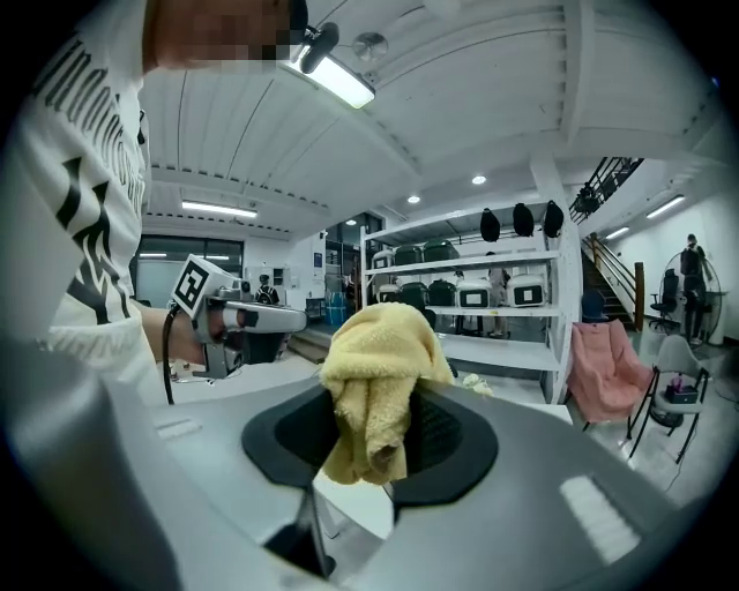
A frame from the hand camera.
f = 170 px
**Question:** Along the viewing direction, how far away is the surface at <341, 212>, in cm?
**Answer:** Around 330.7 centimetres.

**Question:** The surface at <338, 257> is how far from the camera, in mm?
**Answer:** Around 6209 millimetres.

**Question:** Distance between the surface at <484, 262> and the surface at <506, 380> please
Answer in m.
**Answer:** Around 1.376 metres.

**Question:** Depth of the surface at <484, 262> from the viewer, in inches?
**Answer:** Around 49.4 inches.

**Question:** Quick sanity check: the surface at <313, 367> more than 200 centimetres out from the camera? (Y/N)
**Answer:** Y.

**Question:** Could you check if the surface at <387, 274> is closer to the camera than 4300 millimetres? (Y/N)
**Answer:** Y.

